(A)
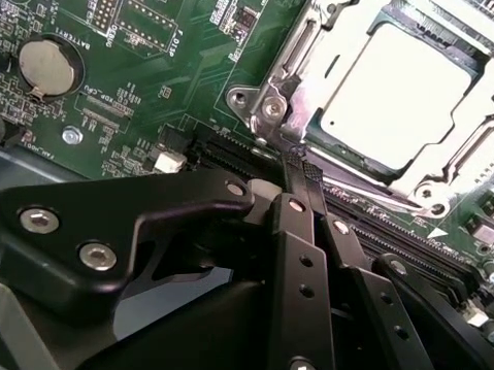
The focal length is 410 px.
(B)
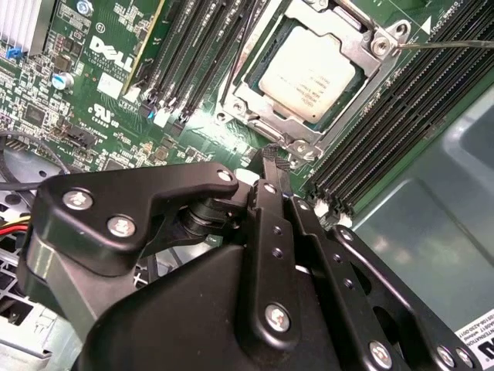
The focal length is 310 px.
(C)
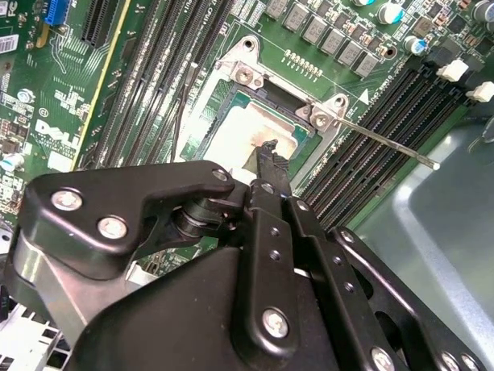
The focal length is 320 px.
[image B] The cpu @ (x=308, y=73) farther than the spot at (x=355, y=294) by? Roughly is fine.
approx. 8 centimetres
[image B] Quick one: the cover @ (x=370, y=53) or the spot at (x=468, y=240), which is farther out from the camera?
the cover @ (x=370, y=53)
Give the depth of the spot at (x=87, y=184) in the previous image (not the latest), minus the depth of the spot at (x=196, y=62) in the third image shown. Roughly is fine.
-8 centimetres
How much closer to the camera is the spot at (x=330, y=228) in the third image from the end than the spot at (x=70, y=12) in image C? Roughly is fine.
3 centimetres
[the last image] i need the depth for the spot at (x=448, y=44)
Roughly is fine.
approx. 15 centimetres
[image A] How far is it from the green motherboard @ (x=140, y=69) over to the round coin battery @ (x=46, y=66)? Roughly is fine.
approx. 3 centimetres
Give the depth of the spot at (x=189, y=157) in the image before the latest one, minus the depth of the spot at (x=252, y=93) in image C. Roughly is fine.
4 centimetres
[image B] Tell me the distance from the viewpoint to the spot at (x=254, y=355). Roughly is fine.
approx. 6 centimetres
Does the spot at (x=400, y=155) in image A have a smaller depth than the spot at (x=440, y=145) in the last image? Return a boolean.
true
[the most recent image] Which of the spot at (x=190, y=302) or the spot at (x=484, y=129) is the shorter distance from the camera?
the spot at (x=190, y=302)
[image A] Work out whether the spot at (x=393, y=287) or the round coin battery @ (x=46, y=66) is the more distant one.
the round coin battery @ (x=46, y=66)
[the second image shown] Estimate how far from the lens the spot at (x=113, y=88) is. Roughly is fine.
approx. 19 centimetres
